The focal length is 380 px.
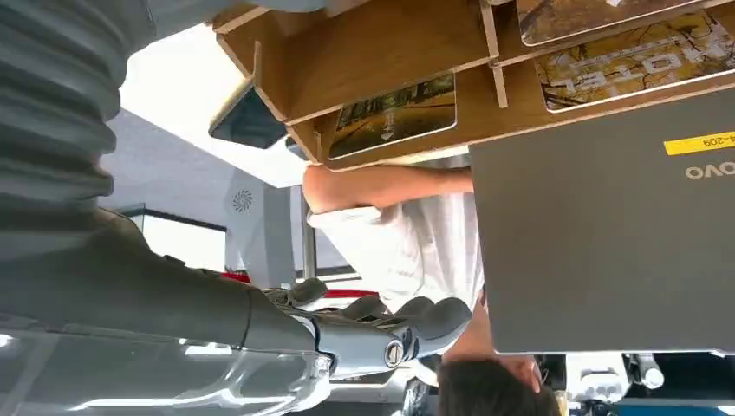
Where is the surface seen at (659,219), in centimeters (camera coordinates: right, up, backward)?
(20.0, -0.6, -25.5)

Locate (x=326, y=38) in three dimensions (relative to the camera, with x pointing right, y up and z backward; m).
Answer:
(-0.023, 0.097, -0.211)

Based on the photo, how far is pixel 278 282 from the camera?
1429mm

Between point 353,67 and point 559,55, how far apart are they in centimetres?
9.5

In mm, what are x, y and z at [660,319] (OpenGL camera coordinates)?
(181, -67, -230)

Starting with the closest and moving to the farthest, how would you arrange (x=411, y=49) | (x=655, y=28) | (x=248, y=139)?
(x=655, y=28)
(x=411, y=49)
(x=248, y=139)

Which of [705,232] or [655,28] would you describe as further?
[705,232]

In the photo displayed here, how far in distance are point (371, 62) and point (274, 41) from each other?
0.193 ft

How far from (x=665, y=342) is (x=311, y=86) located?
0.841 ft

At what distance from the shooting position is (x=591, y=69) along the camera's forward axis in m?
0.131

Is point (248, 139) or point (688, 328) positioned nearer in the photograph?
point (688, 328)

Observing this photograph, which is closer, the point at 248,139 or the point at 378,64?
the point at 378,64

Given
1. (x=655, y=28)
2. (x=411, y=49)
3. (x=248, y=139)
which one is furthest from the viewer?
(x=248, y=139)

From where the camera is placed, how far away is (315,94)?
19.3 centimetres

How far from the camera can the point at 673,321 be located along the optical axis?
8.93 inches

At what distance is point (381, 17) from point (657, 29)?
0.405 ft

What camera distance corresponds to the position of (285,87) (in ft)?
0.657

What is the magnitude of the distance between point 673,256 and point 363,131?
0.742ft

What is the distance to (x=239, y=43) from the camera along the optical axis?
0.590 ft

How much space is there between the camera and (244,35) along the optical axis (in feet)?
0.603

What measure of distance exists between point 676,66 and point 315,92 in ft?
0.483

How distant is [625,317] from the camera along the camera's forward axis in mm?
238

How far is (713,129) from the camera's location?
26.4 cm
